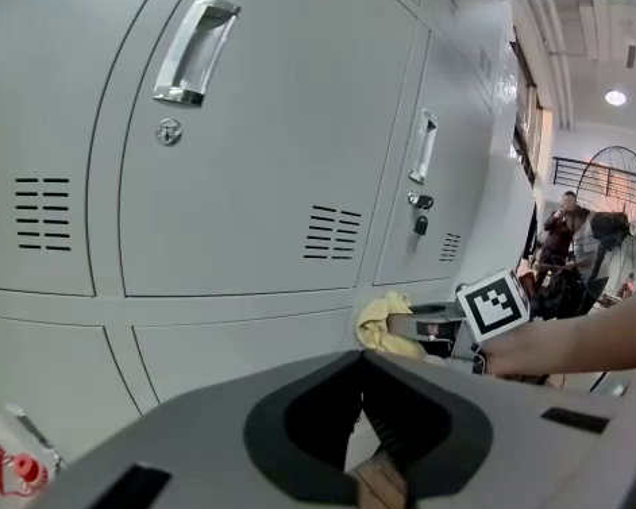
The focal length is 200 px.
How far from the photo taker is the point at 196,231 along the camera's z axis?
0.173m

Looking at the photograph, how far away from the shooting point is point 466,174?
0.334m

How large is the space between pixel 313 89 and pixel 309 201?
116 millimetres

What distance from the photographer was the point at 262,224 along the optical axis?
199 mm

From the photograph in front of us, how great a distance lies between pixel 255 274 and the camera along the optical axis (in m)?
0.211

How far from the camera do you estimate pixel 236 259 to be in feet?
0.650

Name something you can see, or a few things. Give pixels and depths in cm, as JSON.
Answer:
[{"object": "cloth", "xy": [380, 317], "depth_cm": 29.1}]

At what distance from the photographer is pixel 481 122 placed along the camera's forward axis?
1.018 feet

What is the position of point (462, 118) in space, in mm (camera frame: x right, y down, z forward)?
(259, -261, 279)

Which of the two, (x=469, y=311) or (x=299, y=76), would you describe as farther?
(x=469, y=311)

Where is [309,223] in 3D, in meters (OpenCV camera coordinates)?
(-0.009, -0.034, 0.221)

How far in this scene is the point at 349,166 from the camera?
0.718 feet

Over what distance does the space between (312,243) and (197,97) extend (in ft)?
0.582

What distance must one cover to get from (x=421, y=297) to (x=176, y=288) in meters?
0.406

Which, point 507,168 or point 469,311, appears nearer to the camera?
point 469,311

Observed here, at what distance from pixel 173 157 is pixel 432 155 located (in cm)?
33.4

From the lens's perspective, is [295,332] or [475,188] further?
[475,188]

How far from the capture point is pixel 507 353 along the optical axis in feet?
0.555
